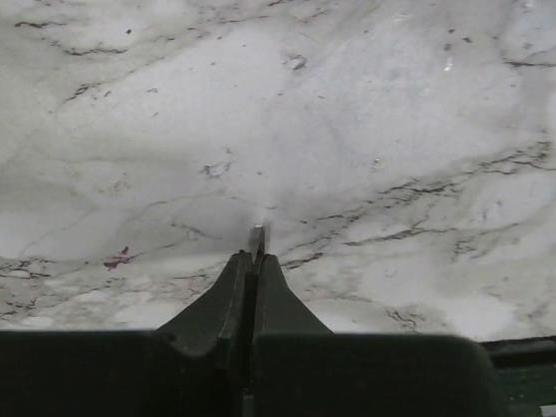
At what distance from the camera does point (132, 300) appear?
17.1 centimetres.
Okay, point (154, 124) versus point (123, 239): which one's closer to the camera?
Point (154, 124).
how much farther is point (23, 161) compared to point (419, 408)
10.2 centimetres.
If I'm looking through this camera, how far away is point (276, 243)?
16.2 centimetres.
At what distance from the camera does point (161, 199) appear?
14.6 centimetres.
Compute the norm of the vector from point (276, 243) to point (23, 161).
9.6 centimetres.
